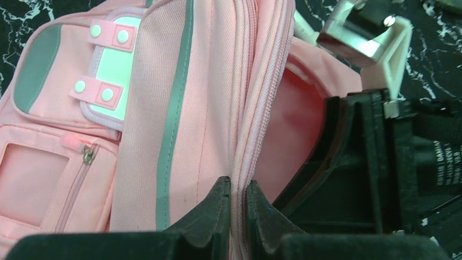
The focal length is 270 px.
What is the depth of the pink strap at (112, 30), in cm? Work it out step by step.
Real size ≈ 2.6 cm
Opposite edges: (109, 47), (114, 22)
Apparent size = sqrt((114 - 109)^2 + (47 - 22)^2) = 25 px
Distance from the camera = focal length * real size / apparent size = 270 * 2.6 / 25 = 28.1 cm
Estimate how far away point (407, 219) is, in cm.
15.5
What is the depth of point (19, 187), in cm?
26.2
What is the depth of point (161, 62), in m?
0.18
